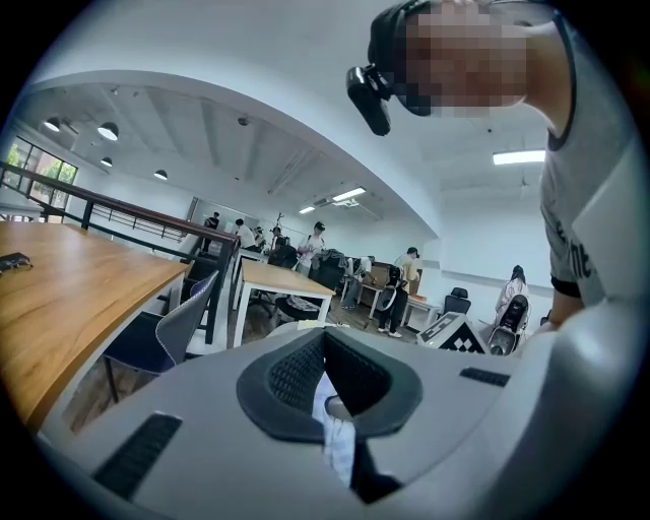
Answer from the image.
What's the depth to pixel [359, 224]? -> 4.80 m.
how far past pixel [440, 268] is pixel [296, 217], depth-wise -> 2.76 m.
Distance between pixel [359, 224] and pixel [294, 296] please -> 3.67 m.
Which is nearer to us in this shot, pixel [268, 175] or pixel [371, 139]? -> Pixel [371, 139].
How far from the camera would you say pixel [294, 296] is? -> 1.81 m.
Pixel [393, 125] — depth? -> 1.68 m.
How far is pixel [371, 139] to pixel [440, 268]? -> 2.70 m.
What is the true 3D distance from pixel [268, 175] to pixel [393, 125]? -> 4.25 m.
